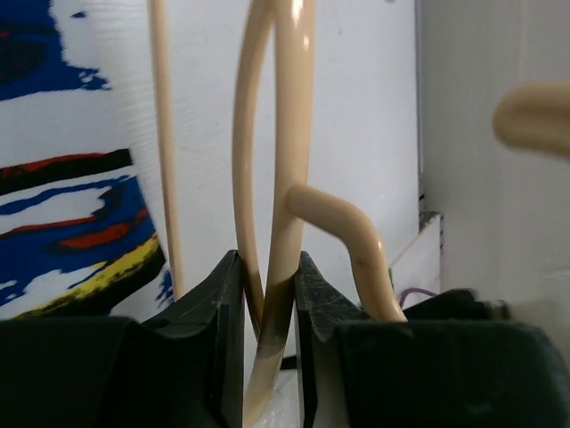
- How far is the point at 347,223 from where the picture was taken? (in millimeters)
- about 105 mm
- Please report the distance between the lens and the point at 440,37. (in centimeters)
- about 50.7 cm
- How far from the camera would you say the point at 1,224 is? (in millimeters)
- about 139 mm
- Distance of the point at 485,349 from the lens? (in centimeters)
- about 3.2 cm
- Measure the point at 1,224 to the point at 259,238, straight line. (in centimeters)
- about 17.9 cm
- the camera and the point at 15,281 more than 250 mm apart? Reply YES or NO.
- NO
